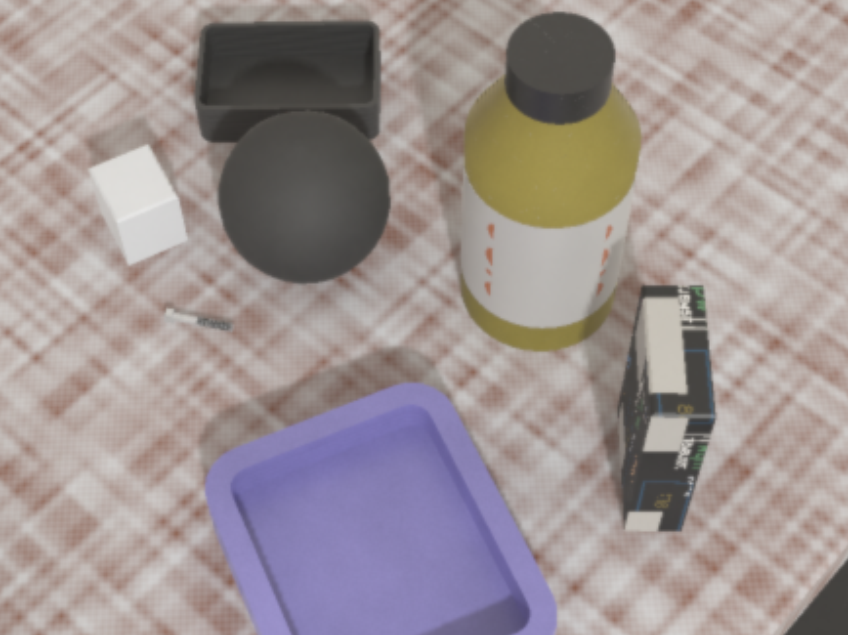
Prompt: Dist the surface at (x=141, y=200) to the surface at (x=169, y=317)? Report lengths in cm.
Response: 4.0

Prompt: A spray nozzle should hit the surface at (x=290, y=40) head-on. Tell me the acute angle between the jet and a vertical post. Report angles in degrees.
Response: 90

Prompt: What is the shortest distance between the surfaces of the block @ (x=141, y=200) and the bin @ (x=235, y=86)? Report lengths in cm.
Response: 2.6

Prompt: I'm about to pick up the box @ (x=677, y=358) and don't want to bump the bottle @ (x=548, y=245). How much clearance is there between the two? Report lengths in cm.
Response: 2.7

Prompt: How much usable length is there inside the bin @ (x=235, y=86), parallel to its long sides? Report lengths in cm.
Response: 6.1

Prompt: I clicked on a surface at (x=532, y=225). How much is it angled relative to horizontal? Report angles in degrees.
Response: 89

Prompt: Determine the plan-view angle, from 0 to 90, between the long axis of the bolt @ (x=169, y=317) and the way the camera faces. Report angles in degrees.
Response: 77

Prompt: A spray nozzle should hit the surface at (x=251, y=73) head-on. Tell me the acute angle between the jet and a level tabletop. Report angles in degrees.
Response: 90

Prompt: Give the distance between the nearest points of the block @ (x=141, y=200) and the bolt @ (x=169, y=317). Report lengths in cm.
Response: 2.4

